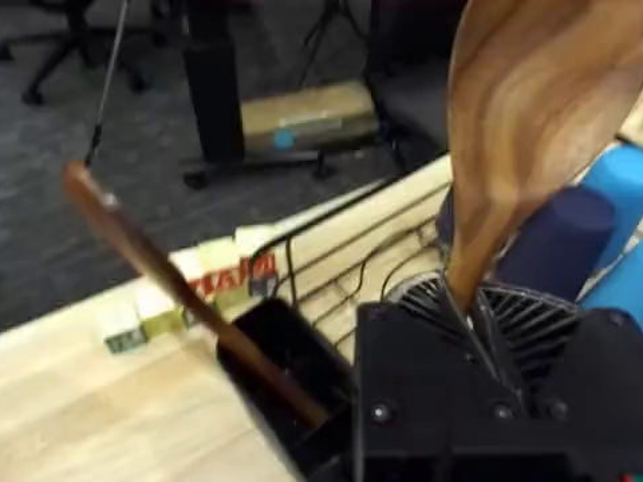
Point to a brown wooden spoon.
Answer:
[532, 127]

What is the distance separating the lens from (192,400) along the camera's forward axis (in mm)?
386

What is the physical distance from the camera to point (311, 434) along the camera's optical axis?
252 mm

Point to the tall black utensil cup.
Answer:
(291,362)

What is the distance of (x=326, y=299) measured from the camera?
1.482 ft

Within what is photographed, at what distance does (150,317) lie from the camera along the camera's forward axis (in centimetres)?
40.1

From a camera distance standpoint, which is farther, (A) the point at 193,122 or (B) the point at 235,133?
(A) the point at 193,122

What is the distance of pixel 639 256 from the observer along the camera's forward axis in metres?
0.346

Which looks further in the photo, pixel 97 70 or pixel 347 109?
pixel 97 70

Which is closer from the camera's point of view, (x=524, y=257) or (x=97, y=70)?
(x=524, y=257)

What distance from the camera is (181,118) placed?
6.867 feet

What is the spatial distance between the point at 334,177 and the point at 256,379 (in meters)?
1.614

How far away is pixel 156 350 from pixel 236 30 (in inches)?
101.75

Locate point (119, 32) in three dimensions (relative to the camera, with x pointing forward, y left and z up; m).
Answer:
(1.578, 0.633, 0.656)

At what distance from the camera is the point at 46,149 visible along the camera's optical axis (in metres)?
1.916

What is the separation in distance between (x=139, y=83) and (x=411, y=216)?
202.8 centimetres

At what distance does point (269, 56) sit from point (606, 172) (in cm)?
231.5

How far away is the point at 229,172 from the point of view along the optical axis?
1.868 m

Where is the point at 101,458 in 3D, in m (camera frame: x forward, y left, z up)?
(0.357, 0.158, -0.156)
